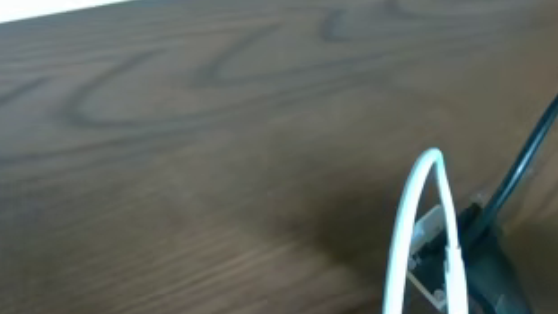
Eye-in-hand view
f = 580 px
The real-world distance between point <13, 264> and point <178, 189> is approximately 4.4 inches.
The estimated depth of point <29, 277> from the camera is 15.2 inches.
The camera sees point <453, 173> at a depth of 19.5 inches.
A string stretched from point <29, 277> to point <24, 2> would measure 8.9 inches.
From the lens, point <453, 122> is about 20.9 inches away.
